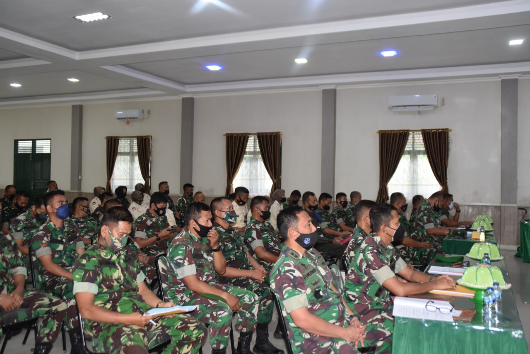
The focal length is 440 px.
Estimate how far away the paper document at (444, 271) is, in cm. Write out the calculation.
Edges: (427, 269), (464, 272)
Actual size ≈ 27.9 cm
Size in pixels = √((464 - 427)² + (272 - 269)²) = 37 px
Distance from the camera = focal length × actual size / size in pixels = 440 × 27.9 / 37 = 331.8 cm
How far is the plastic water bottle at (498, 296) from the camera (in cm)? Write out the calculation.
Edges: (497, 282), (498, 314)
Actual size ≈ 18.7 cm
Size in pixels = √((498 - 497)² + (314 - 282)²) = 32 px
Distance from the camera = focal length × actual size / size in pixels = 440 × 18.7 / 32 = 257.1 cm
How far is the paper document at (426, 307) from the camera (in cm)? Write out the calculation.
Edges: (393, 306), (452, 311)
Actual size ≈ 31.8 cm
Size in pixels = √((452 - 393)² + (311 - 306)²) = 59 px
Distance from the camera = focal length × actual size / size in pixels = 440 × 31.8 / 59 = 237.2 cm
